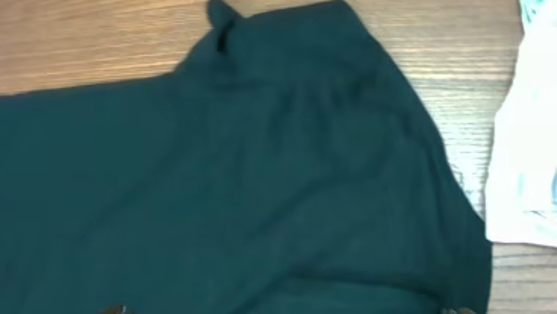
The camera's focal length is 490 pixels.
The point at x=157, y=12 has a depth from the camera of 48 centimetres.
The straight-line distance between the point at x=266, y=6 and the point at x=175, y=235 is 22 centimetres.
From the viewpoint of this photo, the point at x=266, y=6 is 45 centimetres away.
